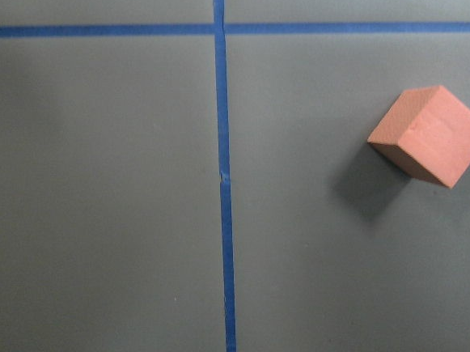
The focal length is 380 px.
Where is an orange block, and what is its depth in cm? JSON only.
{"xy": [433, 133], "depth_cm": 30.2}
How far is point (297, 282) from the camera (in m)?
0.366
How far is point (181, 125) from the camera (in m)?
0.340
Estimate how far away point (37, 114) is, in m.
0.328
